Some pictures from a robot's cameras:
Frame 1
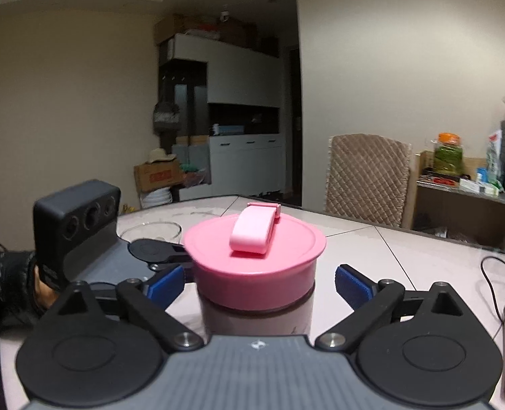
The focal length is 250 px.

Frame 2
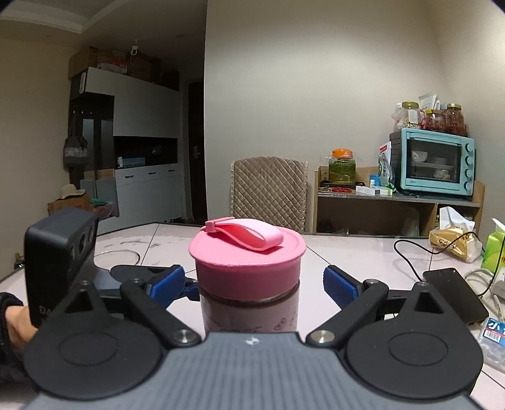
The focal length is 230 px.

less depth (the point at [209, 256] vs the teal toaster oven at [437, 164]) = the point at [209, 256]
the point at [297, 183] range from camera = 120.8 cm
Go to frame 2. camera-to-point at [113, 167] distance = 208.1 cm
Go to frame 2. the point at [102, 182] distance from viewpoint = 212.2 cm
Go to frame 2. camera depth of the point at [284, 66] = 121.1 cm
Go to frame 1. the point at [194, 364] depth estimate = 4.3 cm
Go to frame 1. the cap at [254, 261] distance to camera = 13.1 cm
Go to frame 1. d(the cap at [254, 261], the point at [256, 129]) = 314.0 cm
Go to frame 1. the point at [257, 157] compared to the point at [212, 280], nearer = the point at [212, 280]
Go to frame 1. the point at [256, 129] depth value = 310.6 cm
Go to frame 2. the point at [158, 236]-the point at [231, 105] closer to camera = the point at [158, 236]
